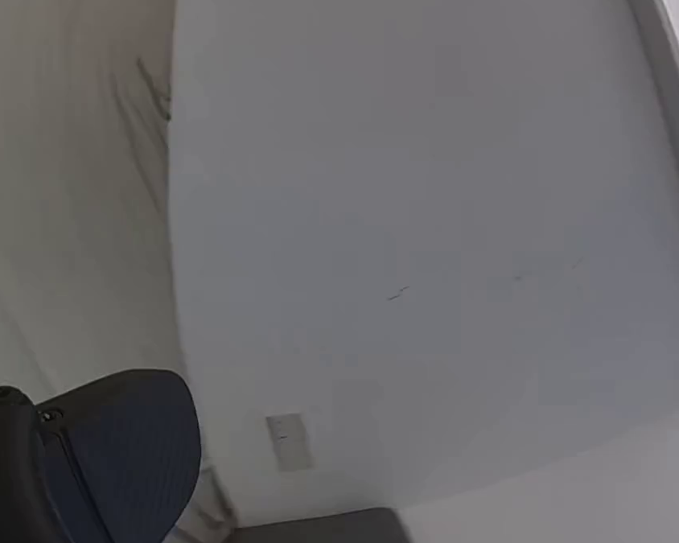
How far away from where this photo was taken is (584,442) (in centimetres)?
139.5

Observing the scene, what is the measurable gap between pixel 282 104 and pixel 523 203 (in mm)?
828

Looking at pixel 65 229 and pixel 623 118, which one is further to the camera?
pixel 623 118

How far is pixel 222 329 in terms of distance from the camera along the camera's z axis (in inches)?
51.79

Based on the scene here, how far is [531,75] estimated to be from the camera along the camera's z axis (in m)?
1.383

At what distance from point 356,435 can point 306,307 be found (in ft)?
1.337

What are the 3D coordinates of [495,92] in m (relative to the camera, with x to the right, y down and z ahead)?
(0.511, -0.593, 1.373)

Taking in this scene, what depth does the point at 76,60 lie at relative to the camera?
0.669 metres

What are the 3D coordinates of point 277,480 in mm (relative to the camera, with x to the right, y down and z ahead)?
(-210, 632, 1325)

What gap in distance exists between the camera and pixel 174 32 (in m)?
1.287

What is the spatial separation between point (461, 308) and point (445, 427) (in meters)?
0.378

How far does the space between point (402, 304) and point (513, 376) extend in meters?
0.432

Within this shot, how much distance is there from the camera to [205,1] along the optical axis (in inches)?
50.99

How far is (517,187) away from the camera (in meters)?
1.381

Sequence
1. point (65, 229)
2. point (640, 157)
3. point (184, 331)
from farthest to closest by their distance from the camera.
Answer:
1. point (640, 157)
2. point (184, 331)
3. point (65, 229)

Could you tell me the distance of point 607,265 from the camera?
1.408m

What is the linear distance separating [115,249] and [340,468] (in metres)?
0.877

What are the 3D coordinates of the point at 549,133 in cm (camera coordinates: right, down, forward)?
(71.6, -45.8, 139.2)

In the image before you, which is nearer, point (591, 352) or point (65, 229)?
point (65, 229)

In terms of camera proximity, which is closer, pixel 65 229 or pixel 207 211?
pixel 65 229

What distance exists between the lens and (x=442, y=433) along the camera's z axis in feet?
4.462

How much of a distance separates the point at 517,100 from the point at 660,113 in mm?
687

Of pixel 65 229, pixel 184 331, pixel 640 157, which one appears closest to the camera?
pixel 65 229
